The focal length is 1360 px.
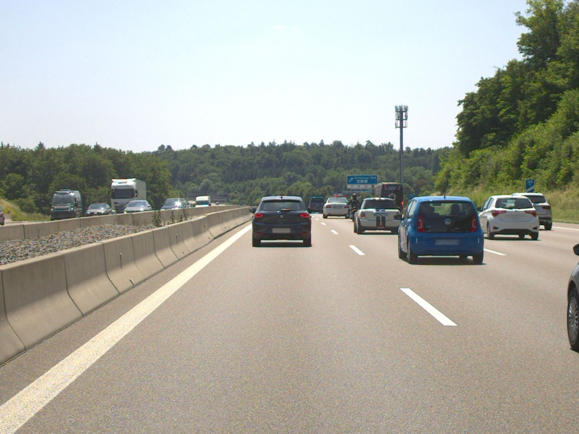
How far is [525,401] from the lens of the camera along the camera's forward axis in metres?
9.83

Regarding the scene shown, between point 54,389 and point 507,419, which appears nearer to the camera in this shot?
point 507,419

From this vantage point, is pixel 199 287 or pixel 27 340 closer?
pixel 27 340

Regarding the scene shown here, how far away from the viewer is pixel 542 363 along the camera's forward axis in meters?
12.1

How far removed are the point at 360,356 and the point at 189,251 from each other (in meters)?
18.5

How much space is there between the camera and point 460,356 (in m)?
12.5

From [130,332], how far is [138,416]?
17.6 ft

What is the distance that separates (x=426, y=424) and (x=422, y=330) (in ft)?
19.6

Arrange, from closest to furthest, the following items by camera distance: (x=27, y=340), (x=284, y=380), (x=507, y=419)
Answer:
(x=507, y=419), (x=284, y=380), (x=27, y=340)

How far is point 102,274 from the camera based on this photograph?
18.1 metres

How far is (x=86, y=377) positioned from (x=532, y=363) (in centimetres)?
393

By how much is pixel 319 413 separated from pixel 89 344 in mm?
4641

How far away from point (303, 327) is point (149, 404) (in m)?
5.41

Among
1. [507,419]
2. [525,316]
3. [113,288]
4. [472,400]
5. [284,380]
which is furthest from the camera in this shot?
[113,288]

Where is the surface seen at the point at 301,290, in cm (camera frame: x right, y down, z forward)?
(18, 111, 2058)

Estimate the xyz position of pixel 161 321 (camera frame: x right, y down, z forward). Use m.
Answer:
(-1.48, 1.20, 15.71)

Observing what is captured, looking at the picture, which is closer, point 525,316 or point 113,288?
point 525,316

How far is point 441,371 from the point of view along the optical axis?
11486 mm

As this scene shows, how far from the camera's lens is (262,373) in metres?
11.3

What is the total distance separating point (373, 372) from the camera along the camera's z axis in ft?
37.4

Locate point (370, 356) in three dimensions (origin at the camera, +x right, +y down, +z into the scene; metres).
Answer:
(0.75, 1.28, 12.49)

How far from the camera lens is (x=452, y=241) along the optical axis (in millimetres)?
27436

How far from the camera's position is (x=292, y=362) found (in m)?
12.0
